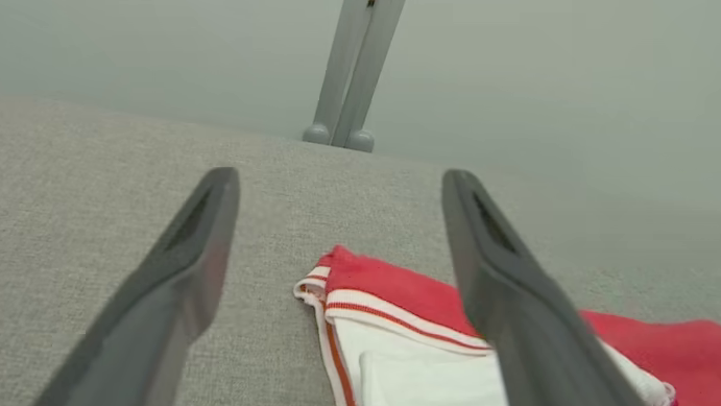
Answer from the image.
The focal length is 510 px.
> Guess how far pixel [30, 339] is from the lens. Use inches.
Approx. 8.0 in
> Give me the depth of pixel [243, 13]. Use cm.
Approx. 63.2 cm
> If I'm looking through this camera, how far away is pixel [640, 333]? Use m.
Approx. 0.301 m
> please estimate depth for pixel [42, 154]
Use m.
Approx. 0.301 m
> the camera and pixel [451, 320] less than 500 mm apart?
Yes
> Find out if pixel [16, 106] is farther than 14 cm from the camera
Yes
